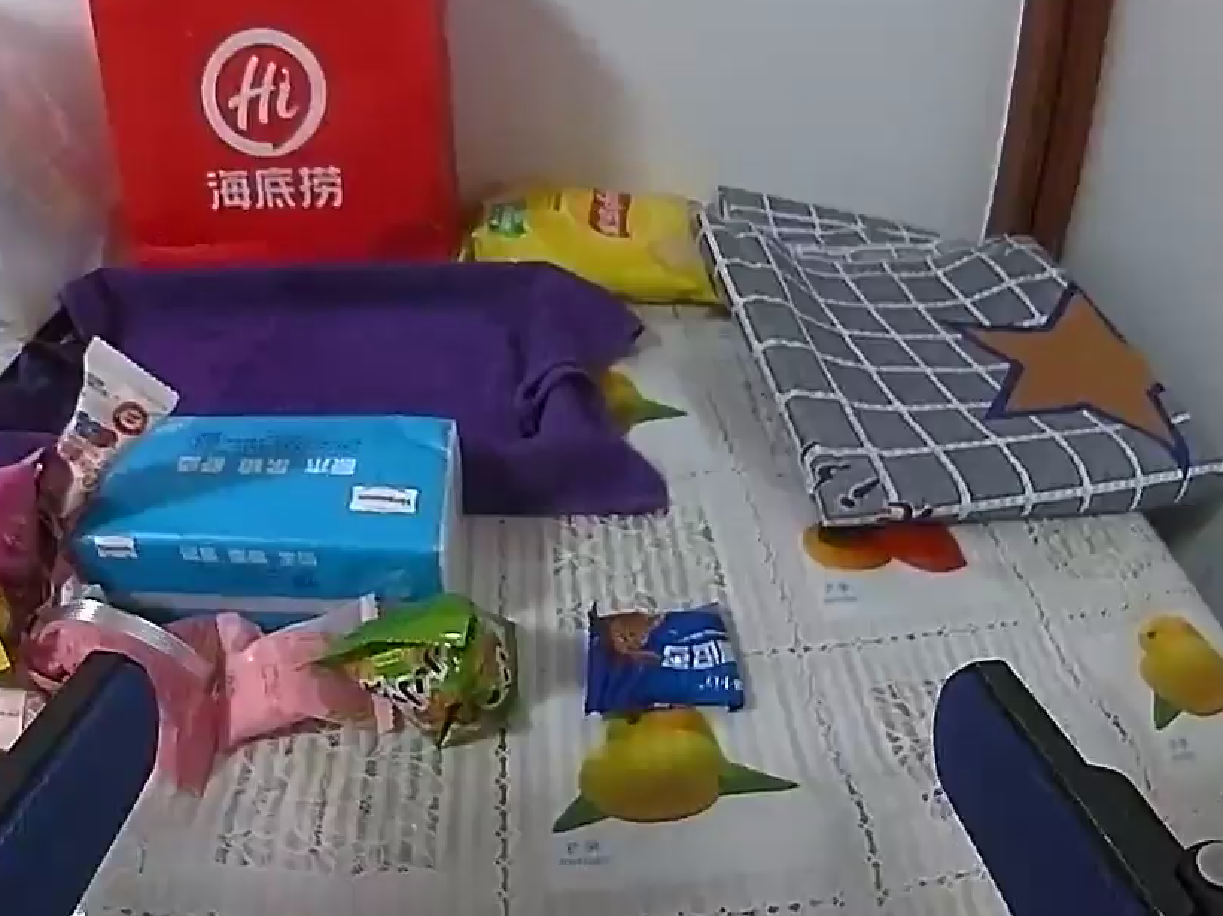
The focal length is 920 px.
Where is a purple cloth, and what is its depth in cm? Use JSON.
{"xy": [499, 350], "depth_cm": 55.2}
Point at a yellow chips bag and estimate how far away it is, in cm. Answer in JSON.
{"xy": [632, 243], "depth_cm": 62.5}
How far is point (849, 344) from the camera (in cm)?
53.5
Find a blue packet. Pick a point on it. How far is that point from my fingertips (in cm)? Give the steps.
Where the fingertips would meet: at (554, 651), depth ≈ 12.9 cm
Blue packet: at (648, 660), depth ≈ 34.7 cm
Ahead = object depth - fingertip depth = 34.7 - 12.9 = 21.8 cm
Right of the fingertips ≈ 3.9 cm
Down from the fingertips ≈ 6.6 cm
Total distance = sqrt(ahead^2 + right^2 + down^2) = sqrt(21.8^2 + 3.9^2 + 6.6^2) = 23.1 cm
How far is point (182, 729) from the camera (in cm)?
30.0
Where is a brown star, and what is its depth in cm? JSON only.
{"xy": [1070, 358], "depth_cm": 51.7}
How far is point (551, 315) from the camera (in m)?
0.55
